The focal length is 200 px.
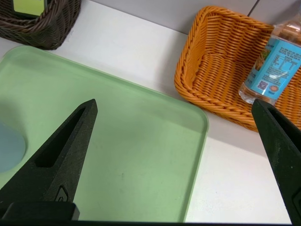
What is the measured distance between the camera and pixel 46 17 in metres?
0.30

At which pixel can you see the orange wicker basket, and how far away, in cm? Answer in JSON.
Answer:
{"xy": [211, 75], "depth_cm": 39.3}

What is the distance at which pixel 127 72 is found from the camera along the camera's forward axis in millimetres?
391

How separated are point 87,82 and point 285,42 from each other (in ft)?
1.07

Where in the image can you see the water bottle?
(280,62)

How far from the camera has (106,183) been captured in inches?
12.23

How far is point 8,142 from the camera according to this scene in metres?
0.26

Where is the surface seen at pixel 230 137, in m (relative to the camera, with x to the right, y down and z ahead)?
(0.143, 0.043, 0.360)

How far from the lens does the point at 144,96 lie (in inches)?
14.68

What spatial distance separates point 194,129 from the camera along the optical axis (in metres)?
0.36

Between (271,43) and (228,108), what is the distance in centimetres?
13.4

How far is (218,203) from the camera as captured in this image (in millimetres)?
315

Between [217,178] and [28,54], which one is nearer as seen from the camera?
[217,178]

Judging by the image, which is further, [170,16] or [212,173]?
[170,16]

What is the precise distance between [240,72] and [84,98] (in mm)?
306

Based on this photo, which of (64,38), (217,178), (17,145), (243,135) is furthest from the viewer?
(64,38)

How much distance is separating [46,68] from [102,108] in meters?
0.13

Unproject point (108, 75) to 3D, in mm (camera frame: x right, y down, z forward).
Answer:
(-75, -68, 371)

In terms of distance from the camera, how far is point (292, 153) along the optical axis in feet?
0.26
